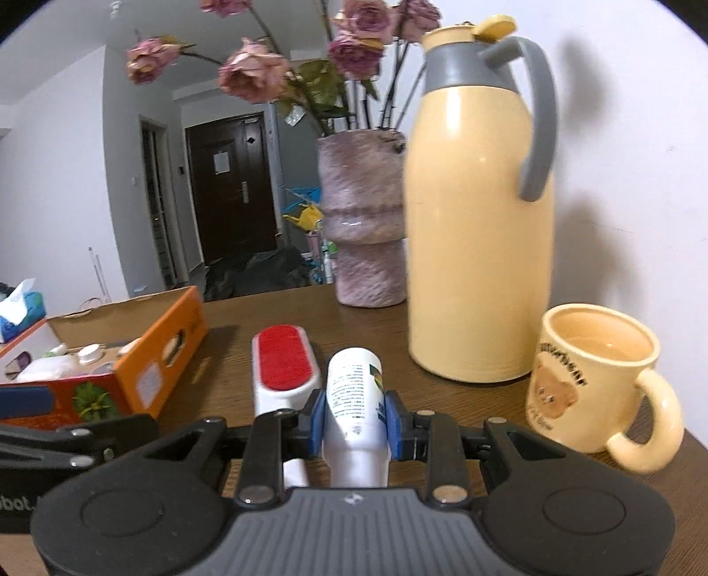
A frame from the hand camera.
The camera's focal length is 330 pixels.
Input: What distance separates the spot at 264,145 from the camera?
Output: 4053 mm
Input: What distance separates the spot at 575,466 from the camera?
Output: 57 mm
Input: What distance separates the spot at 481,324 from the camera?
Output: 255 mm
Input: What distance separates the spot at 289,87 from the camera?
Output: 289 mm
Input: What distance separates the spot at 453,208 from the camera?
Output: 231 mm
Input: What distance separates the spot at 353,422 from the camera?
Output: 120 mm
